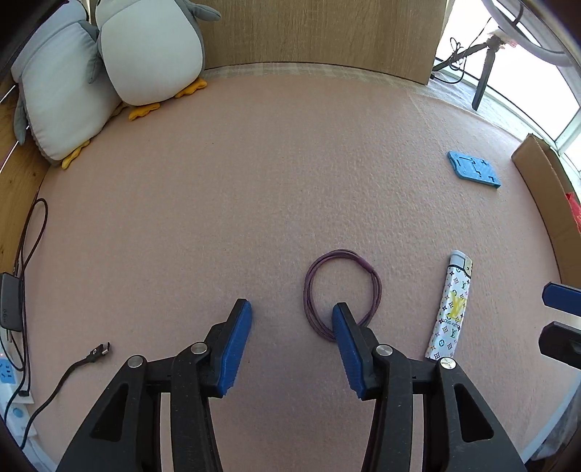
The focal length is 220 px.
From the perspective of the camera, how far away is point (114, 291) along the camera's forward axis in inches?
4.83

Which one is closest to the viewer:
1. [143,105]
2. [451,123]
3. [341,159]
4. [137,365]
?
[137,365]

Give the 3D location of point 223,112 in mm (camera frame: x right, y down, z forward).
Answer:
(-69, -137, 189)

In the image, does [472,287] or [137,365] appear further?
[472,287]

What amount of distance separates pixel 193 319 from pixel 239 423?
7.0 cm

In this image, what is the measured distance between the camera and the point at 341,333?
9.7cm

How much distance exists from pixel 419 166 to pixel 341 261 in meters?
0.12

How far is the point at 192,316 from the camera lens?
121 millimetres

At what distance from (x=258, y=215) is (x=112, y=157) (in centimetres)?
19.0

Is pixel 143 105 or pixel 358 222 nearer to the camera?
pixel 358 222

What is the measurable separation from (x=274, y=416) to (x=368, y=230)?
0.436 ft

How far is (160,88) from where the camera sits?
0.17 metres

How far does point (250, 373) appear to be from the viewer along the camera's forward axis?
0.366 feet

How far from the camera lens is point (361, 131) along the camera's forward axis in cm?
18.3

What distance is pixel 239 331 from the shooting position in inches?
4.04

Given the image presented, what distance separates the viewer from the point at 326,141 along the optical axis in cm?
17.5

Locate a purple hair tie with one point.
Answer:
(343,290)

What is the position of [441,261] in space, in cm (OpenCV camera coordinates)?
(11.0, 1.1, 13.9)
